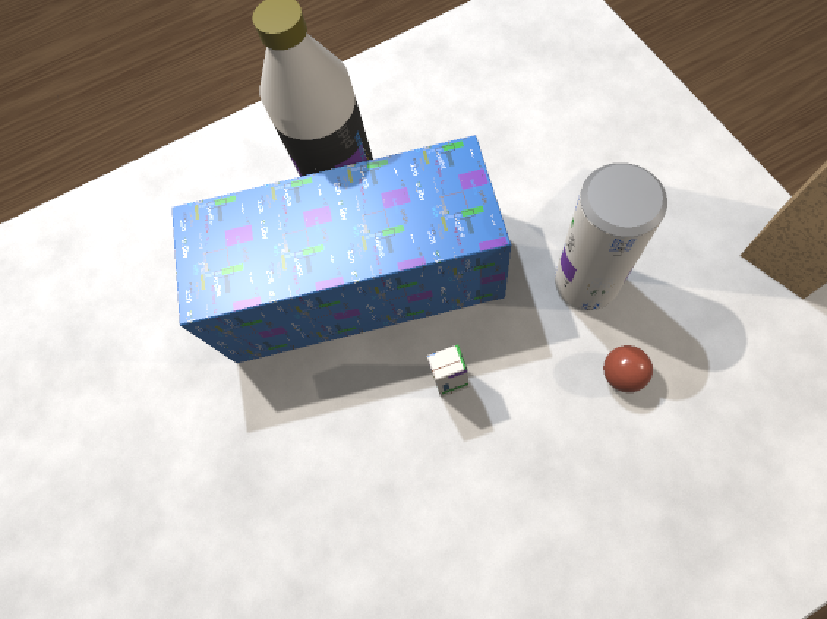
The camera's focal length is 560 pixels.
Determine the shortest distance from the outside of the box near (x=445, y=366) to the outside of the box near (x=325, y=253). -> about 1.9in
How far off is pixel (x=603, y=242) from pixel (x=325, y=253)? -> about 7.3in
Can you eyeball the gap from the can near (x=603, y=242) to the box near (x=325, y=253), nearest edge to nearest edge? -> about 1.7in
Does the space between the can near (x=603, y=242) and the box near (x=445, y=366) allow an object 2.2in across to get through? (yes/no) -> yes
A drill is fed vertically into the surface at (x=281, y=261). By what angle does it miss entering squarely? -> about 0°
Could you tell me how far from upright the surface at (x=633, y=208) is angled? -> about 90°
